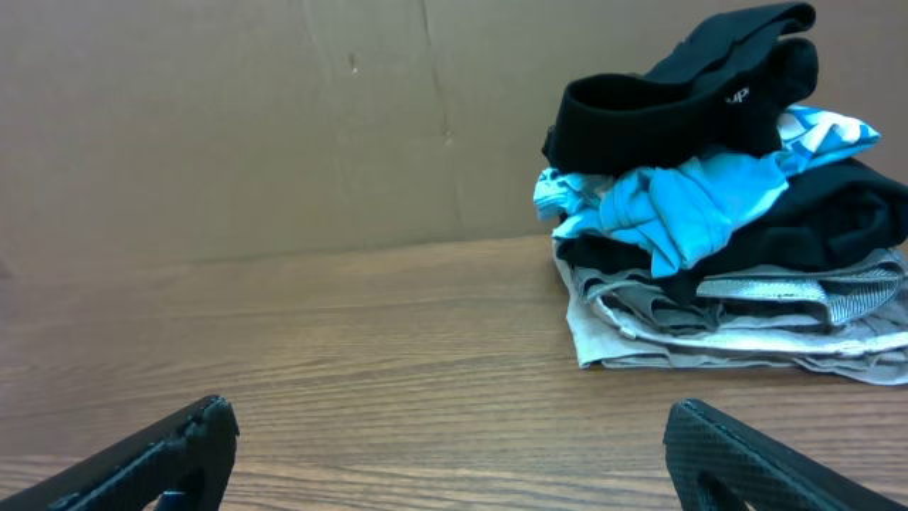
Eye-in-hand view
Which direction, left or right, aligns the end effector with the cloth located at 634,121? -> right
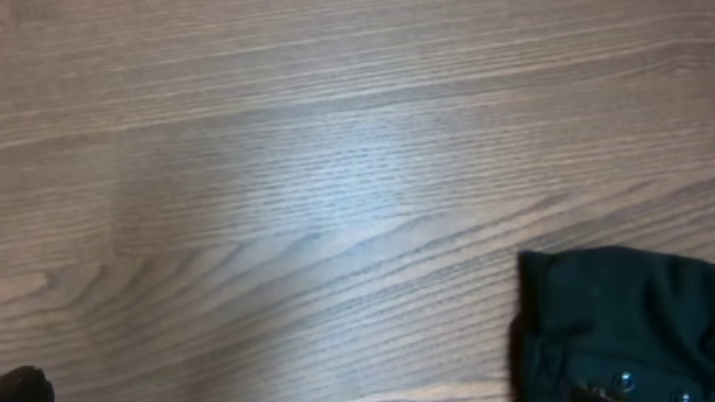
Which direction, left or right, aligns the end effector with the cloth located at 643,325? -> right
